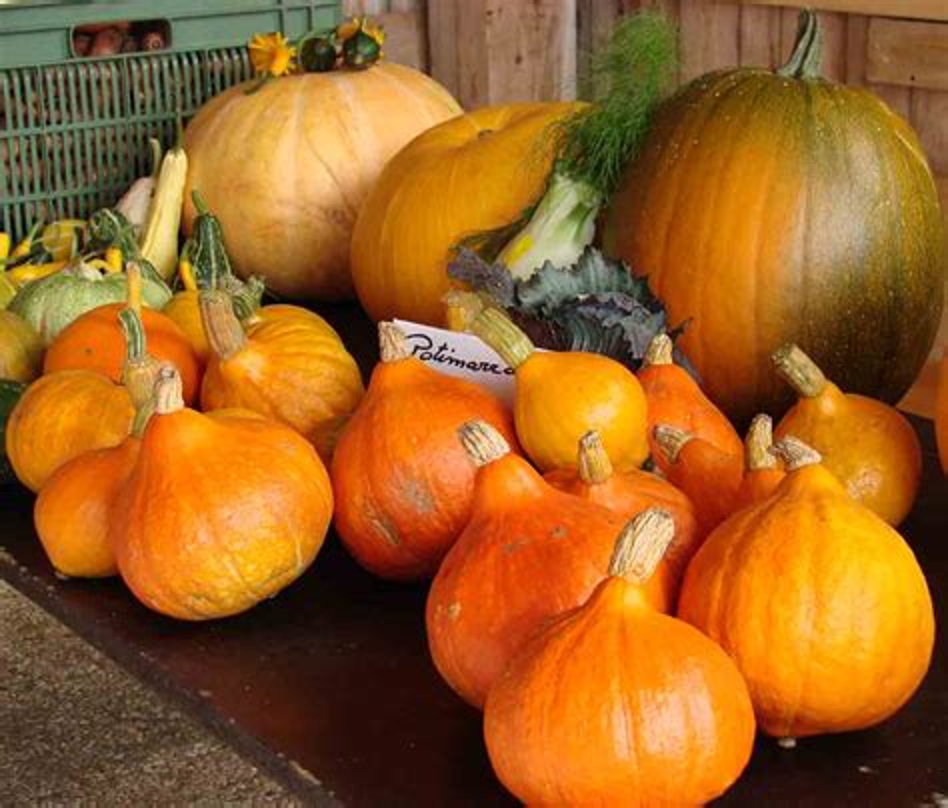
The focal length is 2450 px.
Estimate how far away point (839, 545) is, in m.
1.516
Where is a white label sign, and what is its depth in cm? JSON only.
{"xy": [461, 357], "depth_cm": 196.3}
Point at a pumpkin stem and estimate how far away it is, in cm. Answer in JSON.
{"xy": [643, 545], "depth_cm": 146.2}
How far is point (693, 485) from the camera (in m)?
1.725
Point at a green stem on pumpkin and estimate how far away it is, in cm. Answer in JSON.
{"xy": [805, 49], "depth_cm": 210.7}
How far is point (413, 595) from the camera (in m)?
1.827
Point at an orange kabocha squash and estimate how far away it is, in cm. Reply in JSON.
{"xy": [815, 607], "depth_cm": 151.1}
